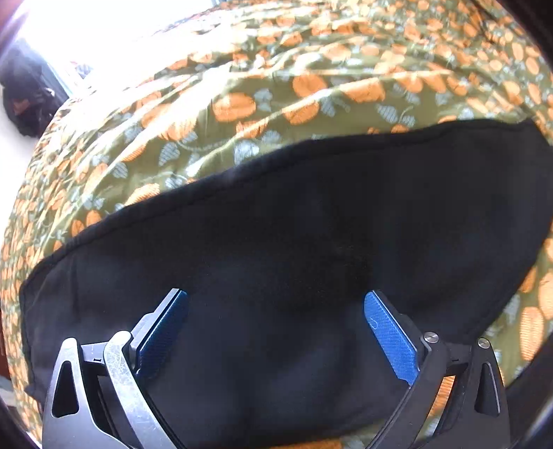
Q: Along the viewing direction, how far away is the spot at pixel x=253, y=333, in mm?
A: 109 millimetres.
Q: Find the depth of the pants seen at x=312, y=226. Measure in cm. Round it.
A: 13 centimetres.
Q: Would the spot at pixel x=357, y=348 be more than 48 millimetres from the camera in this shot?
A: Yes.
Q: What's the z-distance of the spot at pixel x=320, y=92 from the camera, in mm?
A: 176 millimetres.
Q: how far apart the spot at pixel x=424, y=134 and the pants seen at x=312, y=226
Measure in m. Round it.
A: 0.14 metres.
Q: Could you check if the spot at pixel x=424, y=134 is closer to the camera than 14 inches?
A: Yes.
